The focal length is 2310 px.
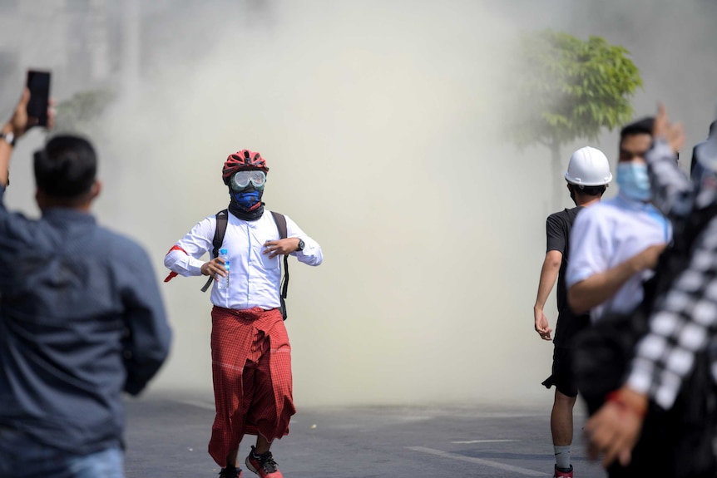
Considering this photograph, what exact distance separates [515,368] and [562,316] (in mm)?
18487

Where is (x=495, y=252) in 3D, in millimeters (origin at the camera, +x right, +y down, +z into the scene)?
(2354, 229, 39812)

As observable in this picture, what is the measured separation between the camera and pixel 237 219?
13.0 meters

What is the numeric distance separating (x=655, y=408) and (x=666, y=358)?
12 cm

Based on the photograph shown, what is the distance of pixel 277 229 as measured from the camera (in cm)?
1310

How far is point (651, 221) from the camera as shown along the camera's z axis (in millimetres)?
6617

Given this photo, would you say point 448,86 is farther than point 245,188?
Yes

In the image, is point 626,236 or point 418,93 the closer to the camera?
point 626,236

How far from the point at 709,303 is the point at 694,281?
0.26 feet

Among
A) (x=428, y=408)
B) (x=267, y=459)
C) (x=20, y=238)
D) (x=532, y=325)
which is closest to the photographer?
(x=20, y=238)

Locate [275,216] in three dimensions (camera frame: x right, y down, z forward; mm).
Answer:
(-471, -128, 13164)

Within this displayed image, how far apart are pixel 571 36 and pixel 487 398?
837 inches

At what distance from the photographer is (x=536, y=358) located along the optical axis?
31953 mm

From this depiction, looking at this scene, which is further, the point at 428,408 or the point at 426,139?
the point at 426,139

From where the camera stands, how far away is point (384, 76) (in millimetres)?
41250

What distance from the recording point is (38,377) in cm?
578

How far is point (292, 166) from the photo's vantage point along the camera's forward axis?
1457 inches

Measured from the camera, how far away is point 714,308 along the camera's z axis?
5.03 m

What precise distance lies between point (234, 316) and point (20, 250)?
6740mm

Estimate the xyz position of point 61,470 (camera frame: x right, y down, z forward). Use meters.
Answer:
(-0.74, 0.58, 5.76)

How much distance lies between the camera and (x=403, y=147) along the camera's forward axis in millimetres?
39781

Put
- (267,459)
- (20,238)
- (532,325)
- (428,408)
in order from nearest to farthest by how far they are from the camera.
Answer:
1. (20,238)
2. (267,459)
3. (428,408)
4. (532,325)

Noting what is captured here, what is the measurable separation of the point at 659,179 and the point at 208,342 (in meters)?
28.7
